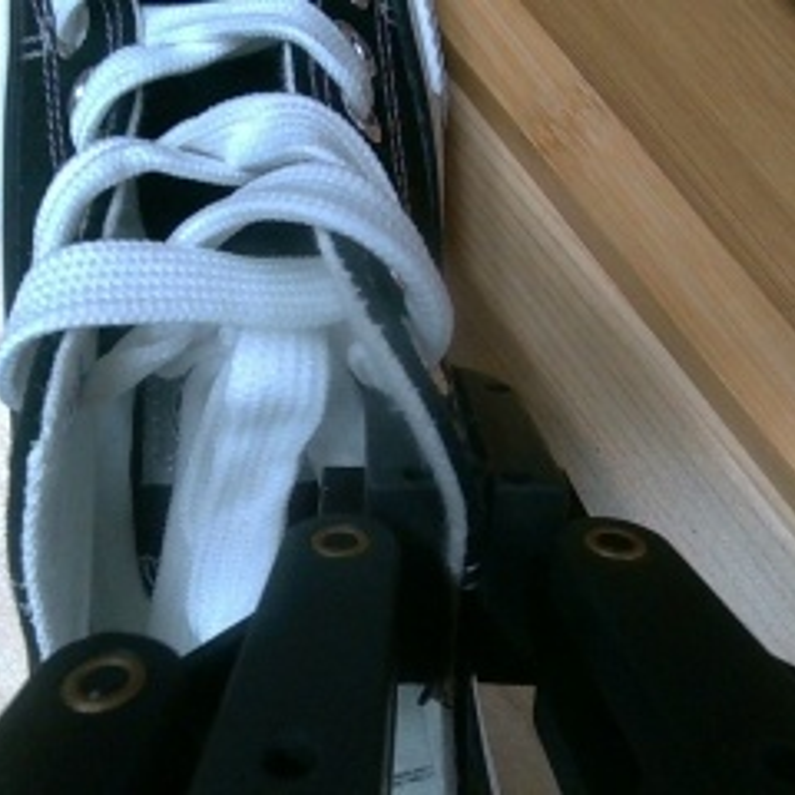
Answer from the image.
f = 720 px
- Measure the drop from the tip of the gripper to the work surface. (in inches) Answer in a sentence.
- I'd estimate 1.5 inches.
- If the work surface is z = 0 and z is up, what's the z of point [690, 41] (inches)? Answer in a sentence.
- Its height is 0.0 inches.
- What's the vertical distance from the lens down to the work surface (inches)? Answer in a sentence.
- It's 5.9 inches up.
